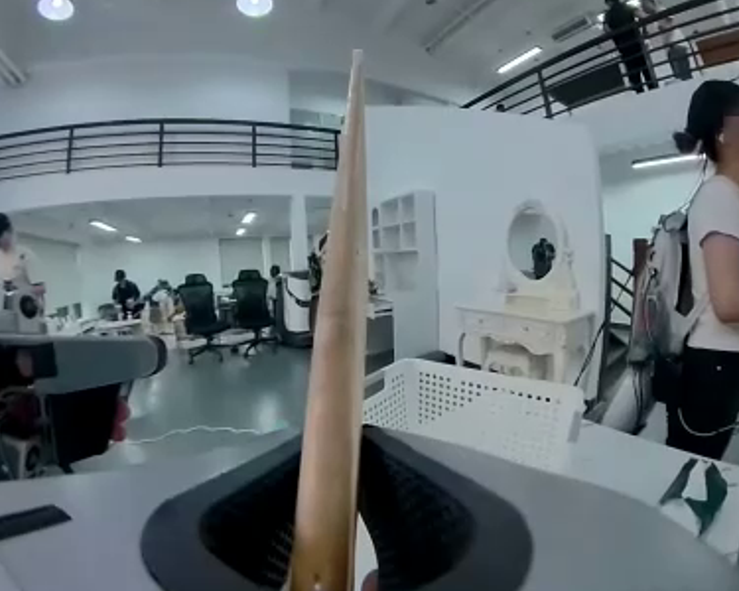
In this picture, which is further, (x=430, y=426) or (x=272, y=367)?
(x=272, y=367)

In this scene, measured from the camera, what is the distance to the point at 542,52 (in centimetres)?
503.4

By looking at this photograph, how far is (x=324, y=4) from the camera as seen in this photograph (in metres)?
4.11

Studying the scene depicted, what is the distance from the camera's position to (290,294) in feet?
13.13

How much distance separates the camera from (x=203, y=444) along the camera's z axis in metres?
1.75

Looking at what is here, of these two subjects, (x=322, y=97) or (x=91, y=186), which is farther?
(x=322, y=97)

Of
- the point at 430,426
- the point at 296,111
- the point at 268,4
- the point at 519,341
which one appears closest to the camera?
the point at 430,426

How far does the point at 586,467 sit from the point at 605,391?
2.37m

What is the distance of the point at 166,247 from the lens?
238.26 inches

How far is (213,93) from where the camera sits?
390.5 centimetres

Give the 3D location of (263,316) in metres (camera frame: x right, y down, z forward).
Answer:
(-1.482, 0.301, 3.990)

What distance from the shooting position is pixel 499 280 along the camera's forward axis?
2.54m

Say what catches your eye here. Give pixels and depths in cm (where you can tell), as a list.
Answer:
- pale wooden clothes hanger (332, 357)
- white perforated plastic basket (475, 406): 55.2 cm

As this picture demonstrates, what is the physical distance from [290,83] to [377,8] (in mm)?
2295

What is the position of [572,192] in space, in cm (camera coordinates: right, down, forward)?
(151.5, -74.2, 191.0)

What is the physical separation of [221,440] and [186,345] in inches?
107.92

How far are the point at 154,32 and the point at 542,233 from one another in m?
6.45

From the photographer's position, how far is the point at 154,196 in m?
3.49
